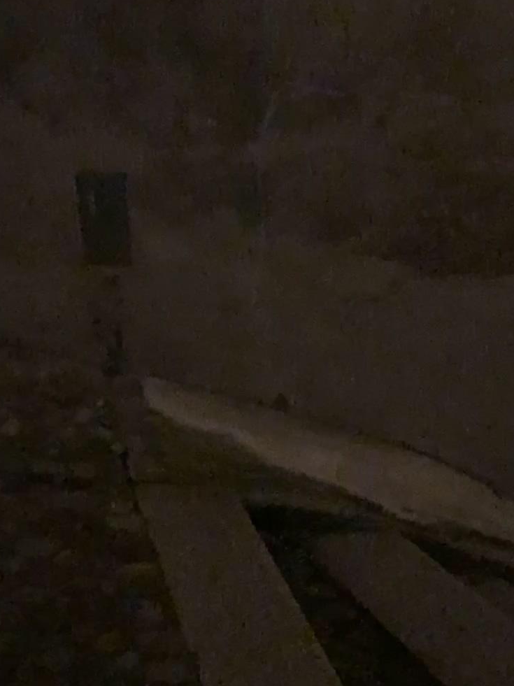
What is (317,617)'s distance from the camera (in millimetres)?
2693

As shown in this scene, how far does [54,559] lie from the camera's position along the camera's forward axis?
8.64 feet

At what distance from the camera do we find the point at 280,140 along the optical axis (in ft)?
11.4

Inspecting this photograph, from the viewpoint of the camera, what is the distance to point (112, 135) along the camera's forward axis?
358 centimetres

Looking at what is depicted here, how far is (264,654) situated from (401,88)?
1.81 metres

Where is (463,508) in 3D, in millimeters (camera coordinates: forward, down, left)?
(3539, 529, -665)

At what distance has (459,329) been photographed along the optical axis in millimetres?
3569

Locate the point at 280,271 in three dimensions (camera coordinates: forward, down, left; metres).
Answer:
(3.63, -0.23, -0.08)

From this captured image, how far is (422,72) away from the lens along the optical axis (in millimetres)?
3340

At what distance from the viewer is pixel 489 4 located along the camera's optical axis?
3.24m

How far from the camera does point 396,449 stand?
3717 mm

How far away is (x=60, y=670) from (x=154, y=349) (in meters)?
1.71

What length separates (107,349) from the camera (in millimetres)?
3795

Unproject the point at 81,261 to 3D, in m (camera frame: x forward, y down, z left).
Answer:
(3.72, -0.27, 0.58)

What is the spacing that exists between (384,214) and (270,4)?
71cm
